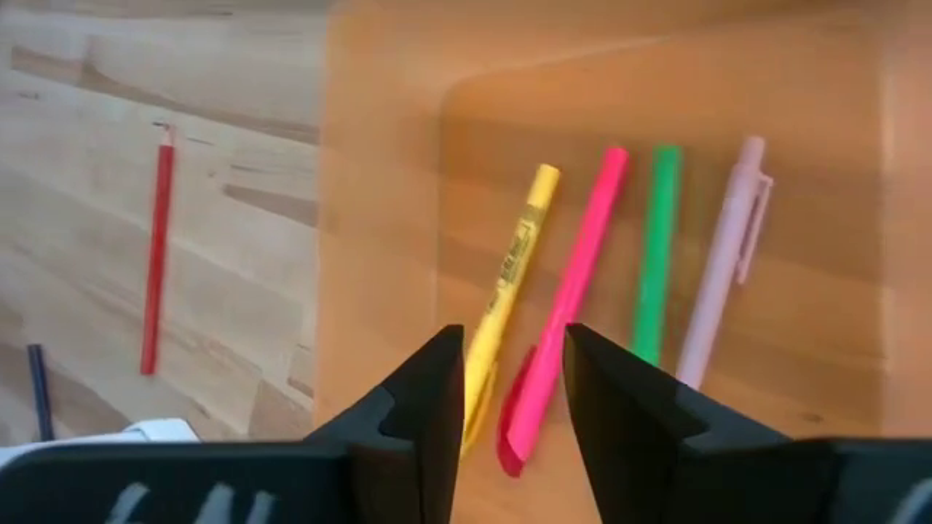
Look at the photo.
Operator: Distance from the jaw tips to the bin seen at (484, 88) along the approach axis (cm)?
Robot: 13.9 centimetres
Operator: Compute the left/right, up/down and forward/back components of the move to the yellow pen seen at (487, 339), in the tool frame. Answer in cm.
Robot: 0.5 centimetres to the left / 4.7 centimetres down / 8.4 centimetres forward
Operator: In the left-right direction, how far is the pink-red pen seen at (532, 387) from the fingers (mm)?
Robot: 13 millimetres to the right
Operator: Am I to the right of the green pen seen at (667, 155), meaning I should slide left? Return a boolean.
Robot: False
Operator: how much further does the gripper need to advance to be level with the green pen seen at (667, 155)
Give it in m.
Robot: 0.090 metres
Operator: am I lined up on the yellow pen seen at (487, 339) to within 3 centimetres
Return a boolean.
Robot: False
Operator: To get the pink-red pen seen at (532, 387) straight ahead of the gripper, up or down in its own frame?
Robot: Down
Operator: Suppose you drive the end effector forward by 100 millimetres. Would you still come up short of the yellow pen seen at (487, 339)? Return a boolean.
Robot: False
